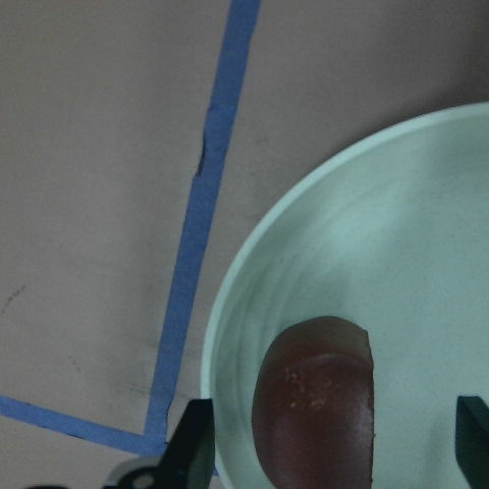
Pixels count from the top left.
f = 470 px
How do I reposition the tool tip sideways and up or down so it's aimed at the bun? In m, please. Relative to where the gripper currently aims, the bun lies 0.007m left and 0.011m up.
